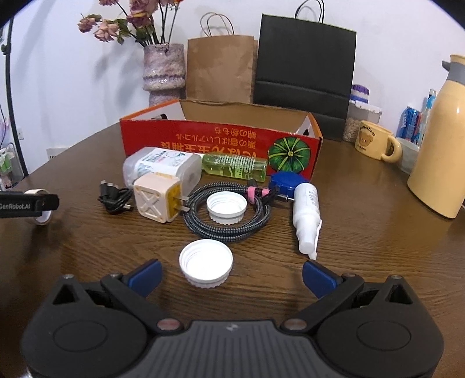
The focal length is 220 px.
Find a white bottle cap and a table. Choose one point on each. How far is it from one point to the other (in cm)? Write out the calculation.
White bottle cap: at (205, 267), depth ≈ 15.7 cm
Table: at (363, 233), depth ≈ 22.1 cm
Difference across the image ≈ 17.5 cm
Depth difference = 22.1 - 15.7 = 6.4 cm
Straight-line distance = √(difference across the image² + depth difference²) = √(17.5² + 6.4²) = 18.6 cm
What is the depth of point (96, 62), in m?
0.59
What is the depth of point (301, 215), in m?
0.20
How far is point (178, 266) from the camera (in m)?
0.17
